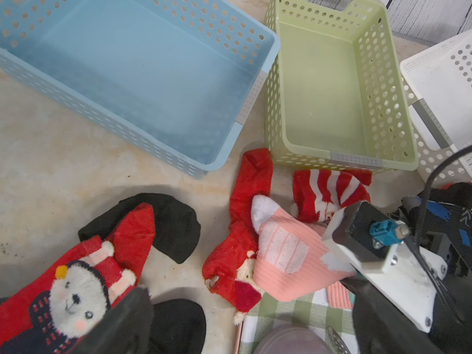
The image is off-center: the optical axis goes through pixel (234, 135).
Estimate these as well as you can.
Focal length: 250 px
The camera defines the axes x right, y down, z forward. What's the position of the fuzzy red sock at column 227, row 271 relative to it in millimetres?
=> (-19, 121, 274)
